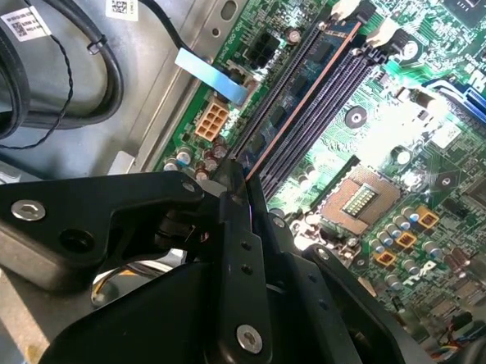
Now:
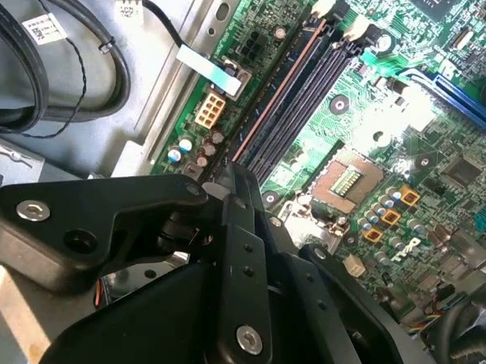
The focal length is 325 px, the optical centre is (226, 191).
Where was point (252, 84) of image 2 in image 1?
[260, 93]
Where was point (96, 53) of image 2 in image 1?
[84, 53]
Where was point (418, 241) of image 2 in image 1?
[433, 264]
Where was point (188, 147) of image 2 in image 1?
[187, 161]
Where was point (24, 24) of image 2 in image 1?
[2, 17]
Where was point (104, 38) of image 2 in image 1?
[94, 37]
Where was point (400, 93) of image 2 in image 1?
[424, 107]
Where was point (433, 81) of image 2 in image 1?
[463, 94]
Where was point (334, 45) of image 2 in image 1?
[354, 51]
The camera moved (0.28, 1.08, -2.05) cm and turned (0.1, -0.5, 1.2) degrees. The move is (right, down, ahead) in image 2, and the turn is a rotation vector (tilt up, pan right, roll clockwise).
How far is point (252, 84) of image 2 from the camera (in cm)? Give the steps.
Same point in image 1: (260, 93)
Lens distortion: small
With the camera's turn undone = (260, 93) rotated by (-0.1, 0.5, -1.2) degrees = (261, 93)
Disparity in x = 261 − 252 = 9 px, too small to triangulate
Depth by eye ≈ 18.2 cm
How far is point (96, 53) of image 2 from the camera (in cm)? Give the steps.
Same point in image 1: (84, 53)
Lens distortion: small
With the camera's turn undone = (84, 53) rotated by (-0.1, 0.5, -1.2) degrees = (85, 57)
Disparity in x = 85 − 96 = -11 px
Pixels from centre = 85 − 226 = -141 px
Depth = (focal length × move right − pixels from centre × move ahead) / disparity = (325 × 0.28 − (-141) × (-2.05)) / (-11) = (91 − 289.05) / (-11) = -198.05 / (-11) = 18.0 cm
